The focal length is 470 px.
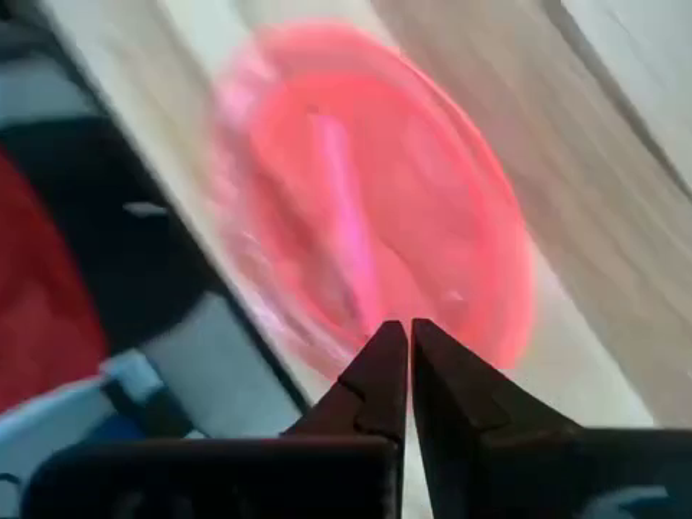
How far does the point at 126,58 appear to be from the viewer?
0.251 metres

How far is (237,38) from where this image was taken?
0.192 meters

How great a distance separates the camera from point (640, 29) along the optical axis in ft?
0.348

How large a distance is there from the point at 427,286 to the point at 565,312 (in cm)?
5.2

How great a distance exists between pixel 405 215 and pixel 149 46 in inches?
6.29

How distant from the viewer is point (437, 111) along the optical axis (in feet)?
0.487

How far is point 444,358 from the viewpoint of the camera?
8.2 centimetres

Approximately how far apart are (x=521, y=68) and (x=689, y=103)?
41mm

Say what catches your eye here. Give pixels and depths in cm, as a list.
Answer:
- pink plate (382, 229): 18.4 cm

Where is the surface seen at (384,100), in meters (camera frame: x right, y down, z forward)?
(0.013, -0.054, 0.159)

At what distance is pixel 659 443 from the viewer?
3.4 centimetres

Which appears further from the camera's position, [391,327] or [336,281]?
[336,281]

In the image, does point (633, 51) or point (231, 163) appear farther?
point (231, 163)

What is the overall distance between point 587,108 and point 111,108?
26.7 centimetres

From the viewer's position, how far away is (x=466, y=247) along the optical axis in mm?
163

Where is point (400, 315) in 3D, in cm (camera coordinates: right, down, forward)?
(2.3, 2.3, 19.7)

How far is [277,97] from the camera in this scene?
19.1cm

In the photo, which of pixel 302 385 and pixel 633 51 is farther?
pixel 302 385
